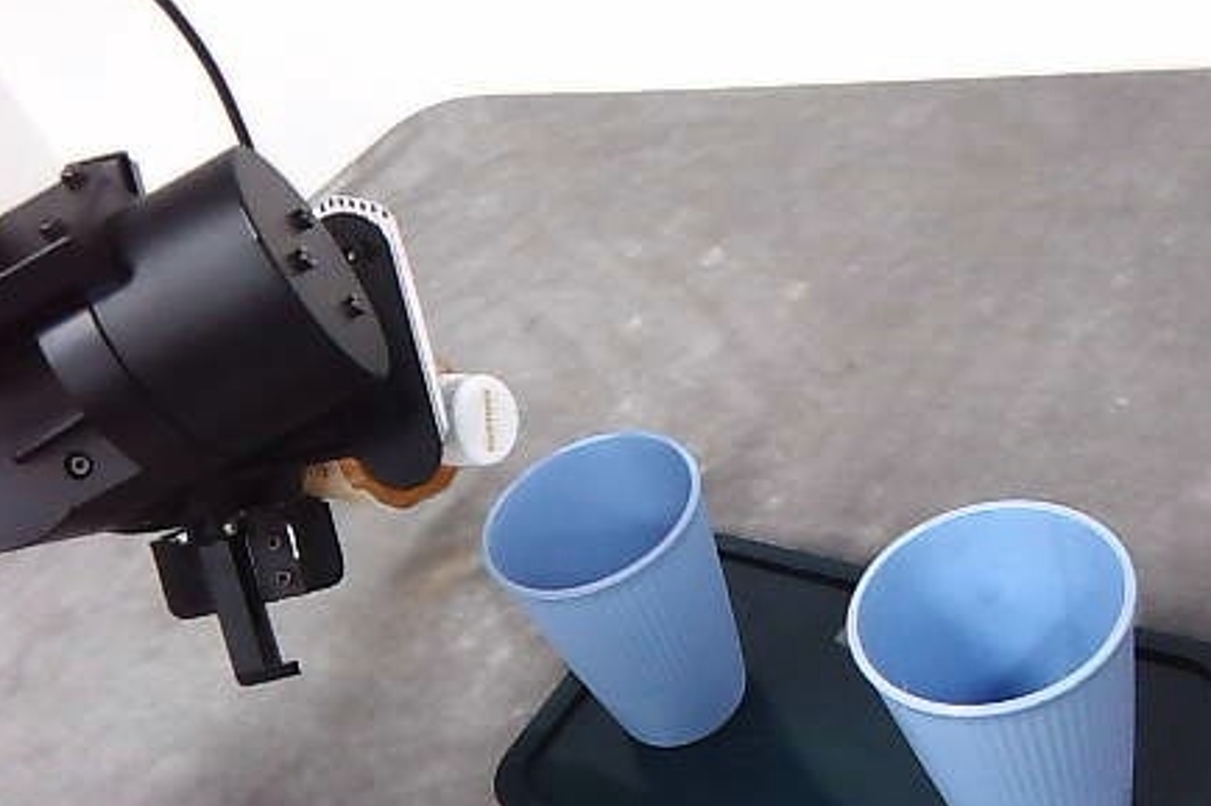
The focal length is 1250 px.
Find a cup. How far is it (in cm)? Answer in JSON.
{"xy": [994, 617], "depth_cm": 41.3}
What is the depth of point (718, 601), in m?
0.471
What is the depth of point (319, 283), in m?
0.308
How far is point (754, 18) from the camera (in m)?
0.841
